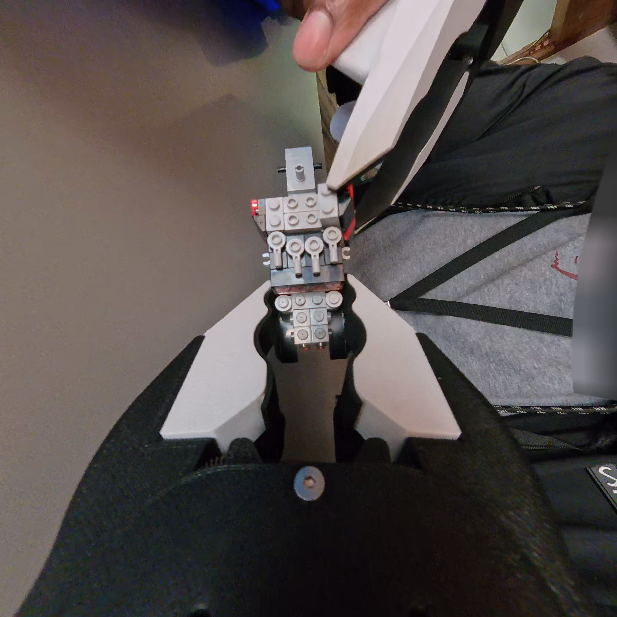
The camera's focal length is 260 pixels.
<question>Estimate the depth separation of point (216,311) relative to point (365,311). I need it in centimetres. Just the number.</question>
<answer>3.2</answer>
